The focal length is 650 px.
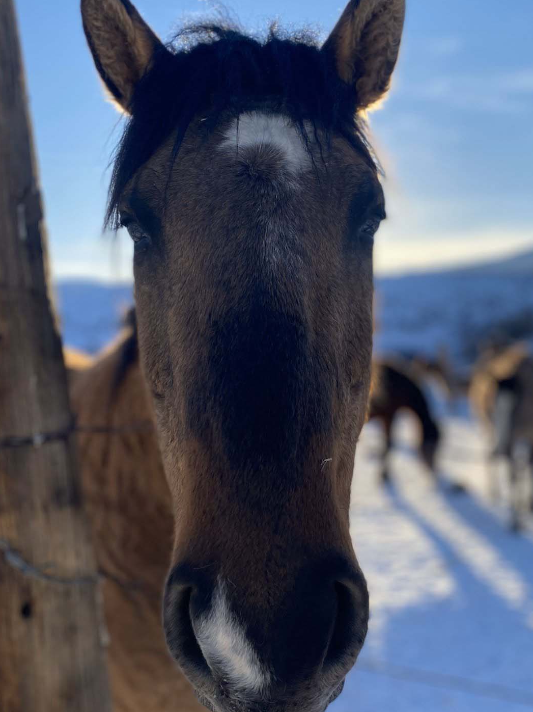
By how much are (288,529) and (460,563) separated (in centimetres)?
660

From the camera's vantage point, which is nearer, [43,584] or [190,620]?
[190,620]

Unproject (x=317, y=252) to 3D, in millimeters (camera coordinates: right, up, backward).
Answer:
(108, 216, -1361)

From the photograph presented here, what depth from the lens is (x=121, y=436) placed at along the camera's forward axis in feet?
7.02

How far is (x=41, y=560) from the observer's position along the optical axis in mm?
1684

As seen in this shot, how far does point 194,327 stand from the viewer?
133 centimetres

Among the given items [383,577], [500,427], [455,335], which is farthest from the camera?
[455,335]

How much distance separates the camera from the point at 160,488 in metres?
2.02

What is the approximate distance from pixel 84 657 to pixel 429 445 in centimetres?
870

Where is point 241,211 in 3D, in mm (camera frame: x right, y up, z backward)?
(-50, 295, -1337)

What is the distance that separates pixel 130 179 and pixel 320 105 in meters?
0.49

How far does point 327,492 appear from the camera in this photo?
3.85 ft

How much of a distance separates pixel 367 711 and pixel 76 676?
332 cm

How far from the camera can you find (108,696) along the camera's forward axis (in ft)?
5.78

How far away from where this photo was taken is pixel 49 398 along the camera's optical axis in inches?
68.4

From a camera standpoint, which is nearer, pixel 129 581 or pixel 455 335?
pixel 129 581

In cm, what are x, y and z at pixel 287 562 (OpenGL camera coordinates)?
(4, -34, -107)

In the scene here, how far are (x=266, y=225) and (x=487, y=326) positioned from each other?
3255 centimetres

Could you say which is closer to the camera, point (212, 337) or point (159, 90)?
point (212, 337)

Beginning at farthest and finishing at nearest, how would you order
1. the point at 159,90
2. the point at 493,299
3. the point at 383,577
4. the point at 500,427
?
1. the point at 493,299
2. the point at 500,427
3. the point at 383,577
4. the point at 159,90

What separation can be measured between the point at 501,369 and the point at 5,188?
29.6 feet

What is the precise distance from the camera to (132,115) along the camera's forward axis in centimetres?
164

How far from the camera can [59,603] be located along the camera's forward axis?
1.70m
